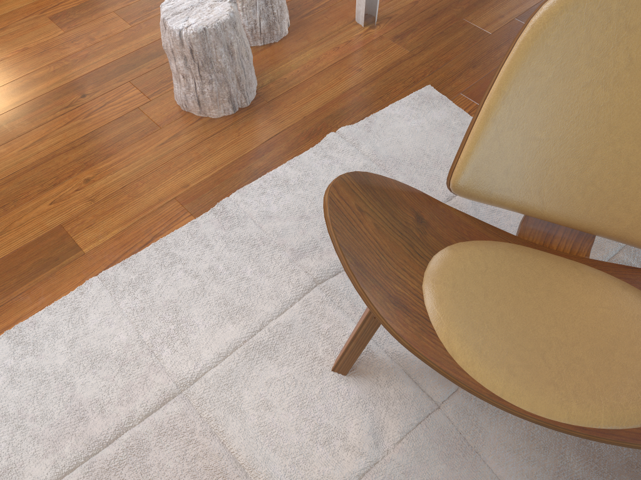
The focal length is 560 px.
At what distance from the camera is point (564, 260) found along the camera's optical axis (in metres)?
1.25

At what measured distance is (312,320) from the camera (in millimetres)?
1439

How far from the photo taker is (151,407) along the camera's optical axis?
4.24ft

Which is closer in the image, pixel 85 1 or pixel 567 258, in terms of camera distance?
pixel 567 258

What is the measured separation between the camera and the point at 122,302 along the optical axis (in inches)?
57.7

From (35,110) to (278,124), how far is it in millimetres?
846

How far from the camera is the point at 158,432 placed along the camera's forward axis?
1269mm

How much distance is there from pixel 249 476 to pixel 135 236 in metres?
0.76

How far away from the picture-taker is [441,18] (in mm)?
2268

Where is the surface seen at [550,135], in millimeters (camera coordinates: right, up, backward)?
(497, 227, -1200)

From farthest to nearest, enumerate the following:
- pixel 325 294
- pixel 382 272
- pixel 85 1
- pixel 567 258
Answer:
pixel 85 1 > pixel 325 294 > pixel 567 258 > pixel 382 272

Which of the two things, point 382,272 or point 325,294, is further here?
point 325,294

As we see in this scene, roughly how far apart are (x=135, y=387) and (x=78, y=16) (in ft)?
5.43

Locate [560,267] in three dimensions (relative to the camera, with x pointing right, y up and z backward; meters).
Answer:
(0.53, -0.06, -1.23)

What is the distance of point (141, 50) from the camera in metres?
2.13

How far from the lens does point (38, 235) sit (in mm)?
1607

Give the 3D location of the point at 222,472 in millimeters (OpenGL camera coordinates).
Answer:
(-214, -510, -1215)

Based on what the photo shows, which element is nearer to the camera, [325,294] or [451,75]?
[325,294]

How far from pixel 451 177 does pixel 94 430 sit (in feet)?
3.25

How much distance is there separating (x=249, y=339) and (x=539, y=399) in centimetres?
72

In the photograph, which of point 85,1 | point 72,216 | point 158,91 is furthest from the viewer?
point 85,1

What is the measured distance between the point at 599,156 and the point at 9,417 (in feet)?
4.77

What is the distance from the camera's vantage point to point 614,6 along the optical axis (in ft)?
3.57
